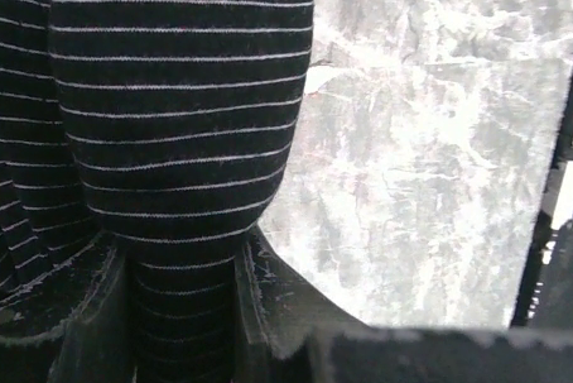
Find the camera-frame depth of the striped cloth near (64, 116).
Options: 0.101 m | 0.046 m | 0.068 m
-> 0.101 m
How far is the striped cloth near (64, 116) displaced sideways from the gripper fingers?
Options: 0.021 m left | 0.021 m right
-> 0.021 m left
